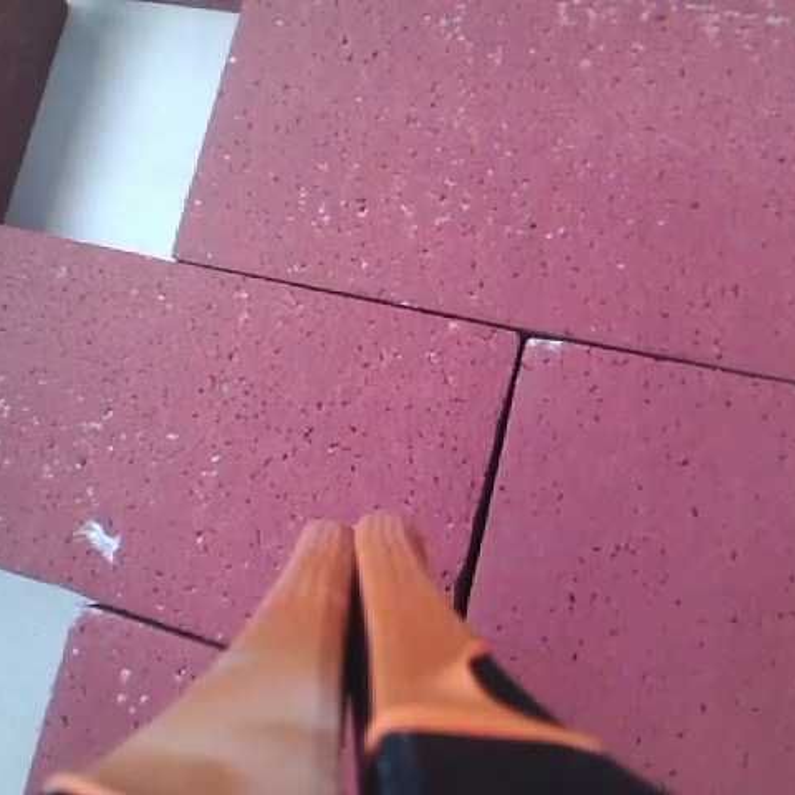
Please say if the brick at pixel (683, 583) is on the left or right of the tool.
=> The brick at pixel (683, 583)? right.
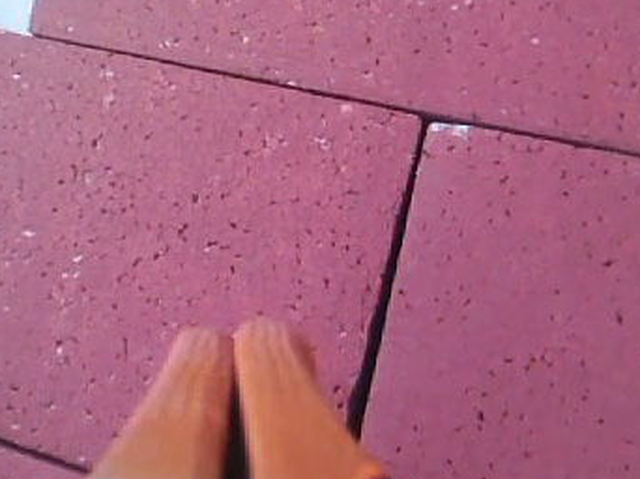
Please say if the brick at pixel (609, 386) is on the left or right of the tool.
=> The brick at pixel (609, 386)? right.
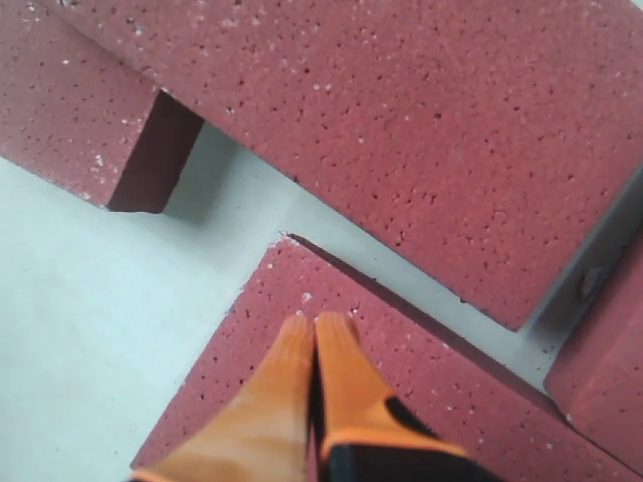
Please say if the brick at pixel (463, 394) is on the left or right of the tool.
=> The brick at pixel (463, 394)? right.
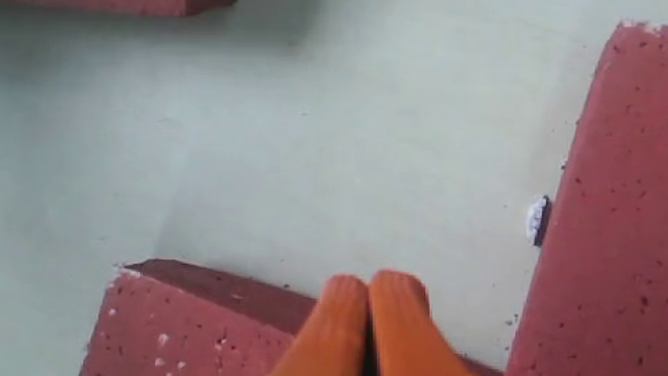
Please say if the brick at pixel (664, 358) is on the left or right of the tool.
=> The brick at pixel (664, 358)? right.
